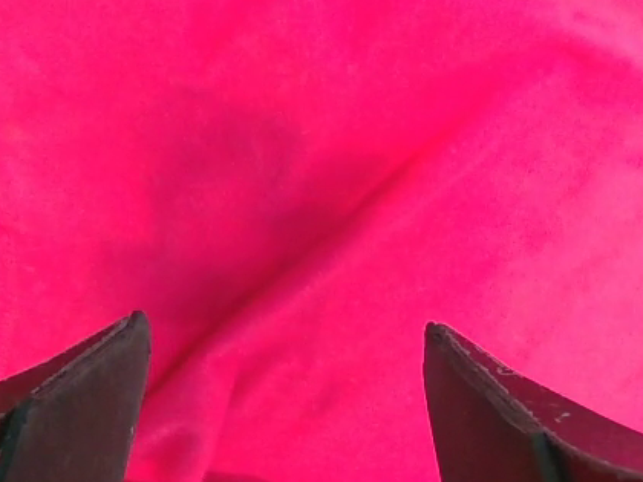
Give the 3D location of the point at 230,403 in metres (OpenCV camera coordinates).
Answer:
(-0.036, 0.064, 0.233)

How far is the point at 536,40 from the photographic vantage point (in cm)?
23.5

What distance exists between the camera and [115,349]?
123 millimetres

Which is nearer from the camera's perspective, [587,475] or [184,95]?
[587,475]

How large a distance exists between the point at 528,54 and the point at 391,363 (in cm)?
13.6

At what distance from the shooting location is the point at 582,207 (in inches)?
10.53

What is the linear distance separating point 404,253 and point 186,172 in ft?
0.304

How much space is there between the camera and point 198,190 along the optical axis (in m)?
0.207

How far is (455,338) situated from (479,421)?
0.096 ft

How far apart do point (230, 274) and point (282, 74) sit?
0.241 ft

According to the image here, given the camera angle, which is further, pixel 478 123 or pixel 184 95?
pixel 478 123

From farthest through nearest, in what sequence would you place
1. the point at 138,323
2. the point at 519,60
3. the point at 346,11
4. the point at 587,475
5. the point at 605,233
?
the point at 605,233 → the point at 519,60 → the point at 346,11 → the point at 138,323 → the point at 587,475

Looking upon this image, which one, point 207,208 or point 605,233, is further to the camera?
point 605,233

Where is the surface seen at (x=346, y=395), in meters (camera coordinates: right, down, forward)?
(0.011, 0.065, 0.251)

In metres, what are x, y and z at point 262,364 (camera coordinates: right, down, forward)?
(-0.023, 0.049, 0.233)

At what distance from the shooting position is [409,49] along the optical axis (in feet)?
0.718

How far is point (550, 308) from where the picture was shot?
278mm

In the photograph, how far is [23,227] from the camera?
0.626 ft

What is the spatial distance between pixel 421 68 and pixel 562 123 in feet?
0.230

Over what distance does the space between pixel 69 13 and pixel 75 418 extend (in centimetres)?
13.0

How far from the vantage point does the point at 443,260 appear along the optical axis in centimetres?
24.9

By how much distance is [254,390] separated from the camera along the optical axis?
9.24 inches

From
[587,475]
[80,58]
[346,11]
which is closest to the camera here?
[587,475]
